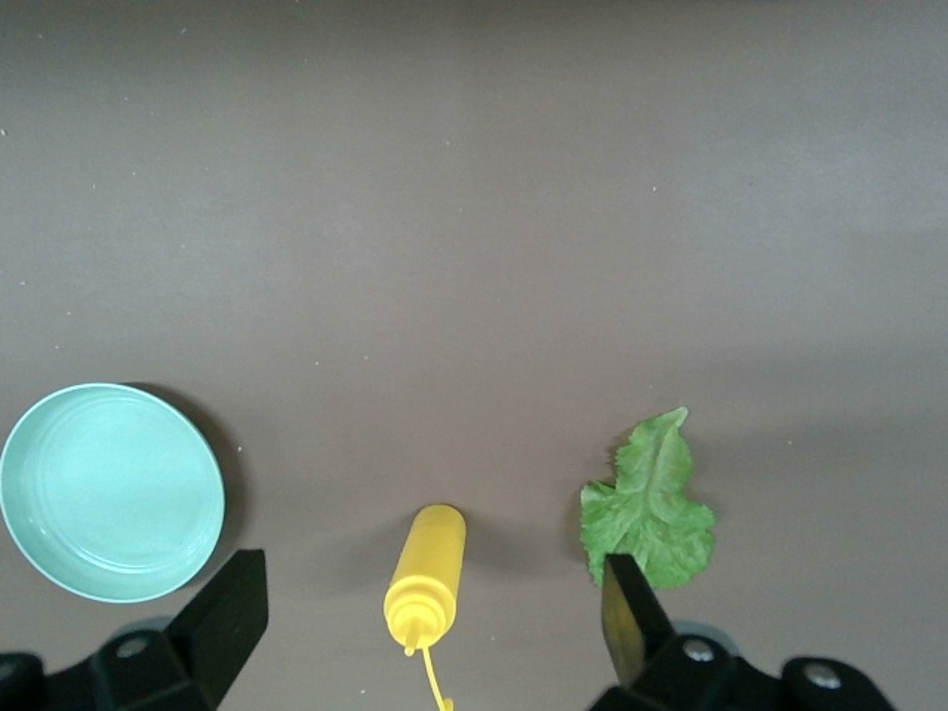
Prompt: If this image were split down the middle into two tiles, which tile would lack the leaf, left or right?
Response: left

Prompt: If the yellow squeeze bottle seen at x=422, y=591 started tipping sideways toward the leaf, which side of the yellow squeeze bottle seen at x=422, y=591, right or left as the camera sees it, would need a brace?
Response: right

